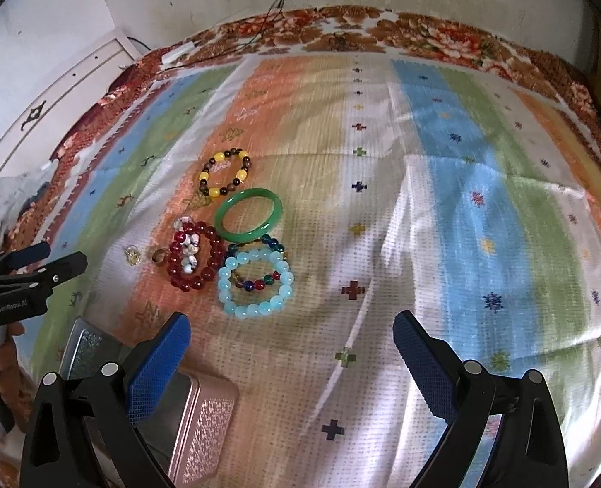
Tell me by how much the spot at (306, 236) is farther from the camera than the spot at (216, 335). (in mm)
~41 millimeters.

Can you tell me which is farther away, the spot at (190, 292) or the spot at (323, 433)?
The spot at (190, 292).

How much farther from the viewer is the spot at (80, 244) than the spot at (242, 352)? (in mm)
~98 millimeters.

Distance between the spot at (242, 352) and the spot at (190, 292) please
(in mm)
~83 millimeters.

